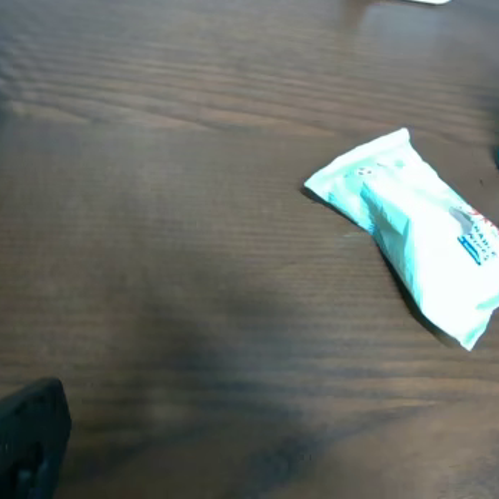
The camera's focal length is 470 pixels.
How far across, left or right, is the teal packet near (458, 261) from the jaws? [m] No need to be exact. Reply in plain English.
Taken left-right from the claw, the teal packet is located 0.08 m right.
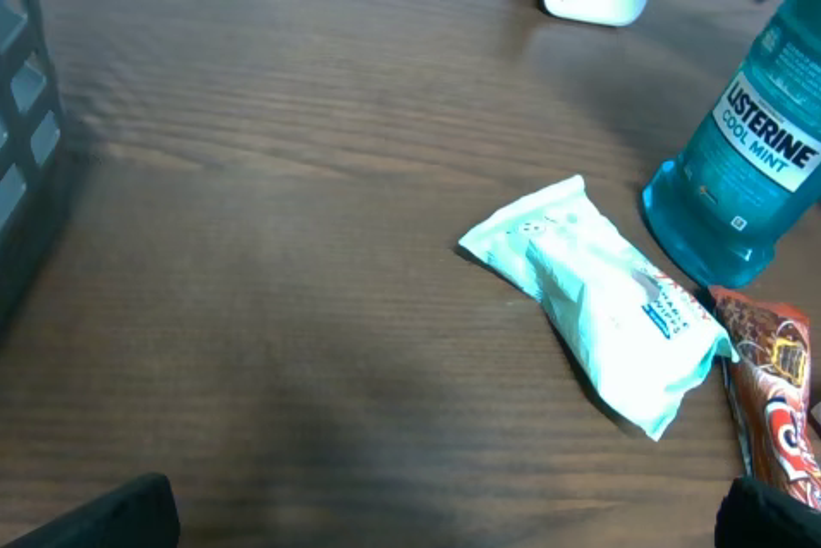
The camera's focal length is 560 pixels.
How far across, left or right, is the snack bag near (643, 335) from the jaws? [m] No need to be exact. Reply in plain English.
Taken left-right from the claw, the snack bag near (643, 335) is located 0.08 m right.
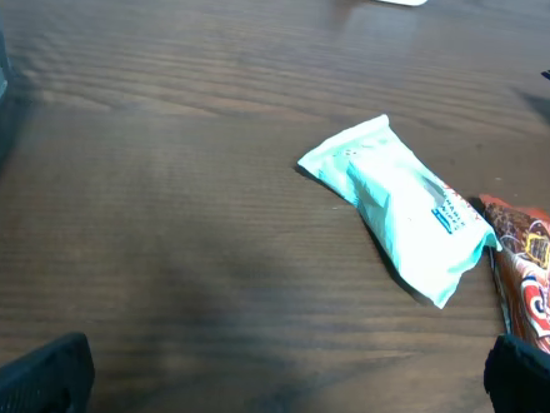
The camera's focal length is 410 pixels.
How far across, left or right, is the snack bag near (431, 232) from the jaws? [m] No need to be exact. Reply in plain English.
Taken left-right from the claw, the snack bag near (431, 232) is located 0.08 m right.
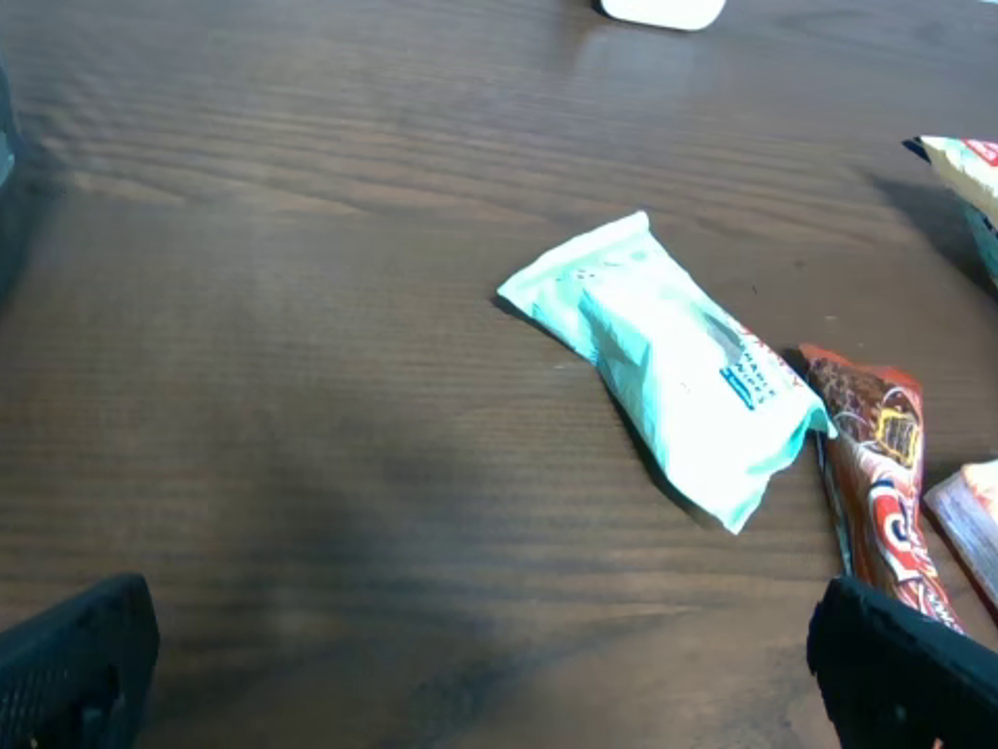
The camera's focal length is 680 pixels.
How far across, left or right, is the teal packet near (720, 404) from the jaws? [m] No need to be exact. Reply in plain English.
Taken left-right from the claw, the teal packet is located 0.08 m right.
